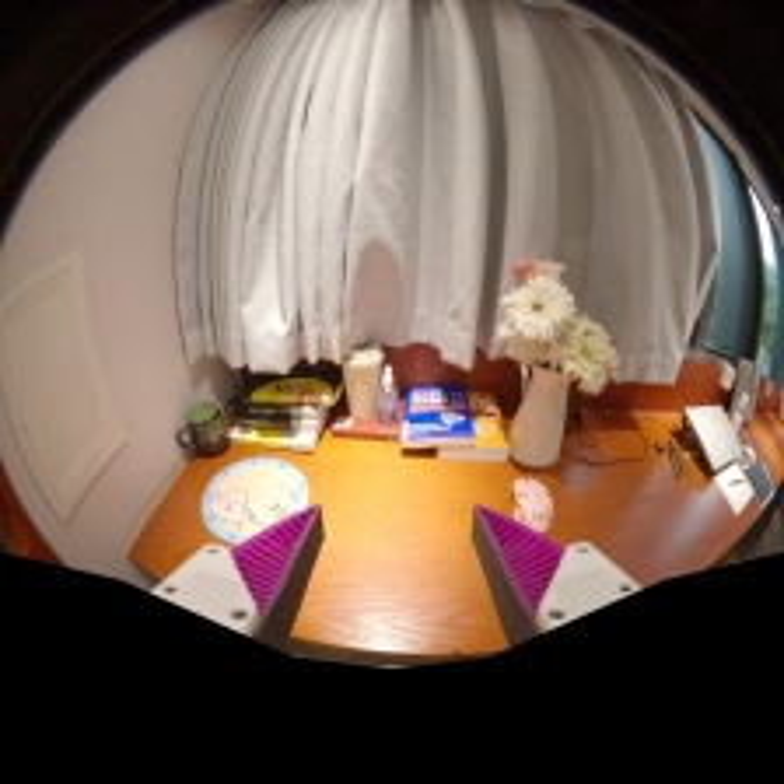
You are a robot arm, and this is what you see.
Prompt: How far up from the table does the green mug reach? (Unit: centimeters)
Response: 9.8 cm

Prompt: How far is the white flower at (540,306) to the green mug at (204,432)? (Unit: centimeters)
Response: 67.4 cm

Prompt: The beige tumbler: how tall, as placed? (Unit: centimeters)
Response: 18.5 cm

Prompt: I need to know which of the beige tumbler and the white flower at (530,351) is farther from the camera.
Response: the beige tumbler

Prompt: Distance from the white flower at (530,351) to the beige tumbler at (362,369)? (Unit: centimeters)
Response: 32.6 cm

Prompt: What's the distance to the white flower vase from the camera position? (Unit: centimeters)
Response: 54.5 cm

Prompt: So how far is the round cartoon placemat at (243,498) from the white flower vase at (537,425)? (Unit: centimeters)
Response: 57.7 cm

